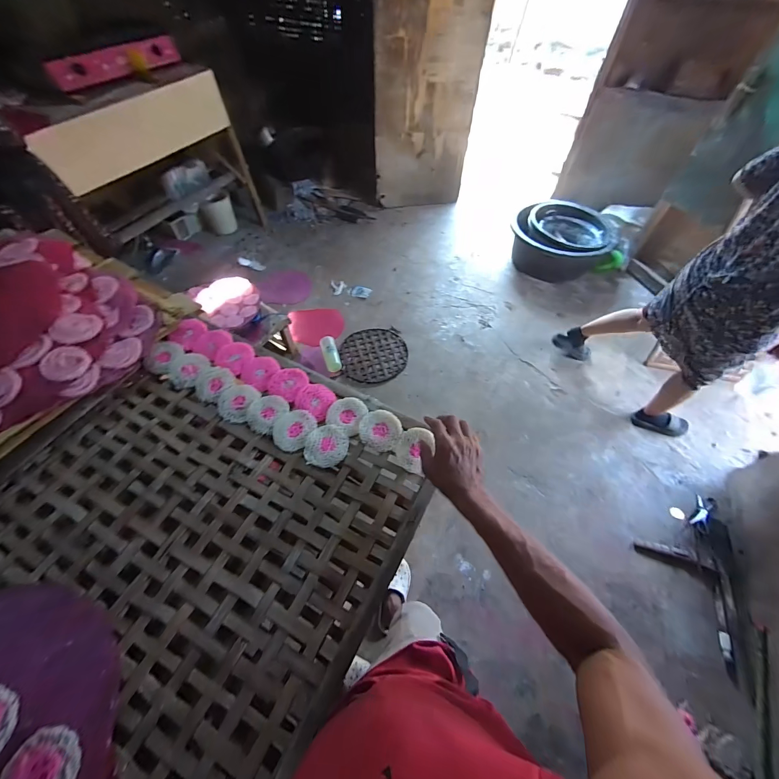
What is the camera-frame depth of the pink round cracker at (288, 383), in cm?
65.7
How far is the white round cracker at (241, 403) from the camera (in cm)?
63.4
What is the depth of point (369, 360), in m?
1.879
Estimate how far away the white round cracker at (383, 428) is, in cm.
61.3
